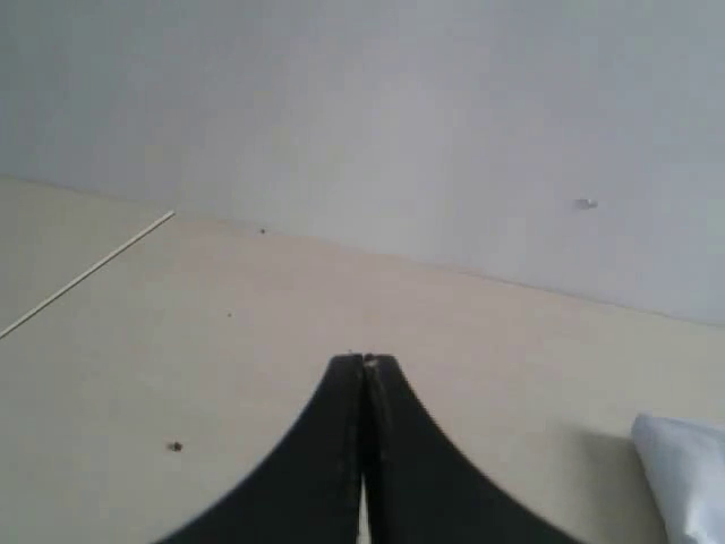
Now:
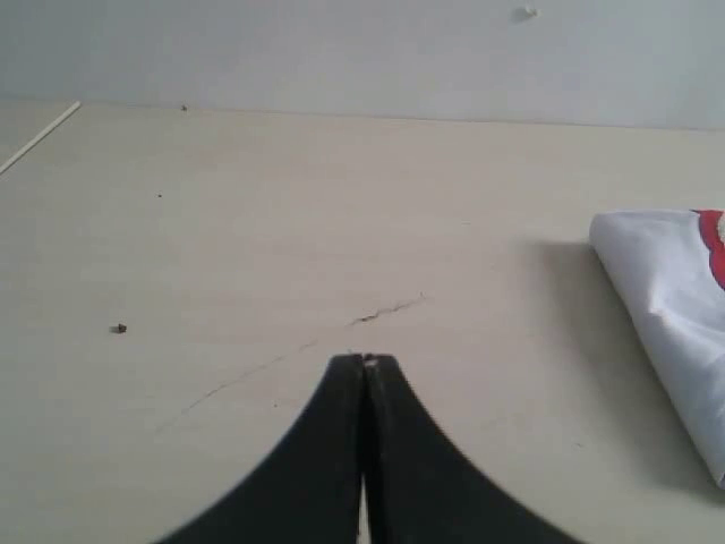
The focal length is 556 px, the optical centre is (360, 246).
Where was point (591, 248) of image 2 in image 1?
[633, 448]
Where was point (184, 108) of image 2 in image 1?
[263, 230]
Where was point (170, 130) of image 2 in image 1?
[248, 250]
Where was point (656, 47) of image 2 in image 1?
[712, 251]
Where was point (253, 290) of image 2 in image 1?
hidden
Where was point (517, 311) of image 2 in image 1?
[552, 503]
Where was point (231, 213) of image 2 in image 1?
[291, 343]
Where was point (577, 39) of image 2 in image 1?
[635, 231]
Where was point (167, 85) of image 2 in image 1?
[253, 208]
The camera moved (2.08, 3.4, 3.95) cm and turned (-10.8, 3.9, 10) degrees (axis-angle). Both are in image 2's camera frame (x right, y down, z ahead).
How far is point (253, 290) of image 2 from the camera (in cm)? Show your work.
In image 1: hidden, so can't triangulate
Depth ≈ 40.7 cm
